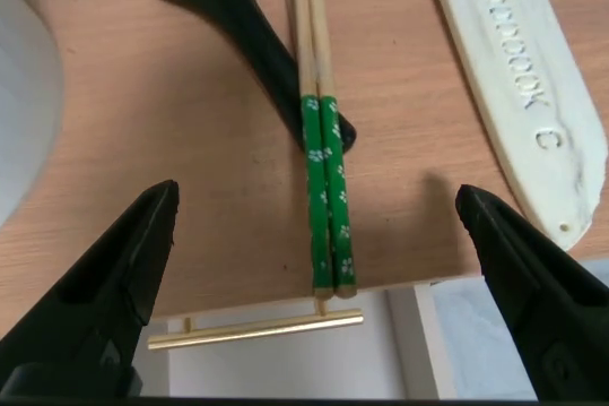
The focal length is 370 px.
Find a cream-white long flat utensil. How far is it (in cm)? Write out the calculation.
Pixel: (527, 106)
Edge pixels: (487, 132), (588, 93)
Size in pixels = sqrt((588 - 487)^2 + (132 - 93)^2) = 108 px
Physical size: about 4.7 cm
Distance = focal length * physical size / size in pixels = 370 * 4.7 / 108 = 16.1 cm
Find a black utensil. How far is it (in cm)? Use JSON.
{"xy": [261, 62], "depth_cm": 16.6}
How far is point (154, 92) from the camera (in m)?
0.18
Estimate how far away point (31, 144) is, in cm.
15.7
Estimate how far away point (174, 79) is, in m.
0.18
